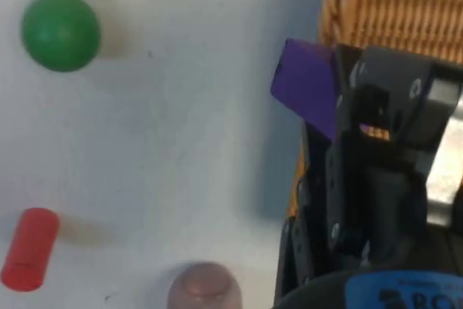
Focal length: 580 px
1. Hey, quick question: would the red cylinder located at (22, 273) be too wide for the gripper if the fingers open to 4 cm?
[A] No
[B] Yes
A
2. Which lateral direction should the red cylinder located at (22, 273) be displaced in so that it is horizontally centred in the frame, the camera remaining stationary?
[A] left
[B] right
B
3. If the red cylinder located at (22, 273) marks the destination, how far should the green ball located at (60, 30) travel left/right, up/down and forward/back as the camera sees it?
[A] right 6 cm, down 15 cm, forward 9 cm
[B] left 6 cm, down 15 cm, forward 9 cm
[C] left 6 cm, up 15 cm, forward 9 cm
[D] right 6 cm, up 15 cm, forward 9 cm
B
